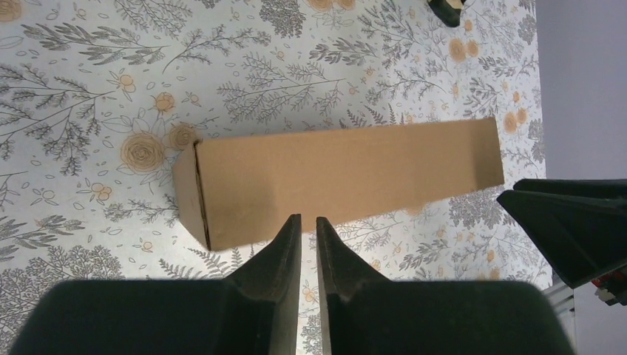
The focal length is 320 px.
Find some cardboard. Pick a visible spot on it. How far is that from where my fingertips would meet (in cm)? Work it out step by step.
Where the fingertips would meet: pixel (310, 221), depth: about 14.9 cm
Cardboard: pixel (344, 175), depth: about 20.0 cm
Forward = object depth - fingertip depth = 20.0 - 14.9 = 5.1 cm
Right of the fingertips: about 2.1 cm
Down from the fingertips: about -2.2 cm
Straight-line distance = sqrt(forward^2 + right^2 + down^2) = sqrt(5.1^2 + 2.1^2 + (-2.2)^2) = 5.9 cm
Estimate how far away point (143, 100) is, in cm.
31.4
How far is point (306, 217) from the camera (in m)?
0.19
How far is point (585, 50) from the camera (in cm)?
61.6
